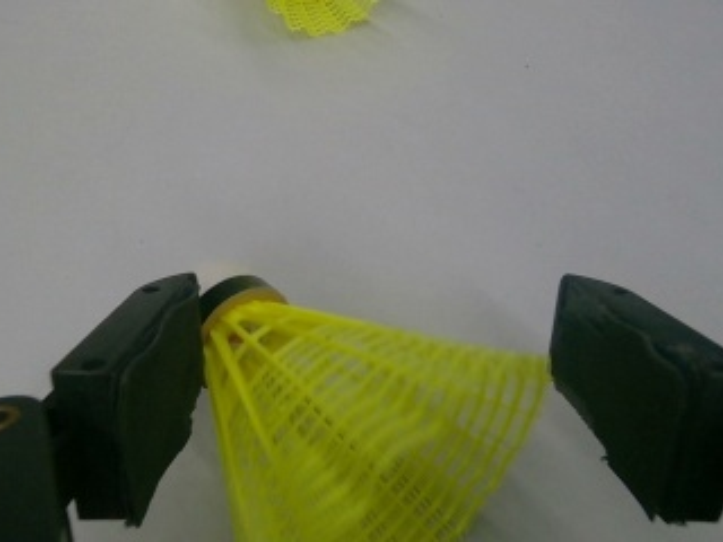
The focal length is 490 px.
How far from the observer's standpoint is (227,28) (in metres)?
0.21

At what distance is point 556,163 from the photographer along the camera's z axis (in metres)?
0.18

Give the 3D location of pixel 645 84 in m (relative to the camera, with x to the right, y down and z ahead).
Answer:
(0.124, -0.082, 0.222)

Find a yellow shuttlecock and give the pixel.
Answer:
(364,416)

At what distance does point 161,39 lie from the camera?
196mm

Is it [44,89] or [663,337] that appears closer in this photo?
[663,337]

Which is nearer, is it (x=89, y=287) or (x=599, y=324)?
(x=599, y=324)

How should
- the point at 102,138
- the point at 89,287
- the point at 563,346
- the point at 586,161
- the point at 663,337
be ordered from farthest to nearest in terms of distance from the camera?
the point at 586,161 → the point at 102,138 → the point at 89,287 → the point at 563,346 → the point at 663,337

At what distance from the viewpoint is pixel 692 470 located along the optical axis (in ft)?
0.22

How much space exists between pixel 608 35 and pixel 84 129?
23.7 centimetres

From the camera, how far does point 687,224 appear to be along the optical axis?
0.17 m

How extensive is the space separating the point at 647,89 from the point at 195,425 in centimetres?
22.8

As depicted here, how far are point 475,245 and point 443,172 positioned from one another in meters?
0.03

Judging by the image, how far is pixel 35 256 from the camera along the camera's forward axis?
5.25 inches

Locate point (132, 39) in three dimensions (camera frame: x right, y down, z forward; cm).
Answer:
(-9.3, -9.4, 19.4)

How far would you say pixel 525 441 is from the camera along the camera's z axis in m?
0.12

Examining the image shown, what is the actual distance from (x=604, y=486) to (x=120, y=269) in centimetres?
13.7

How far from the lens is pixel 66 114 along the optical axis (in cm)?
16.6
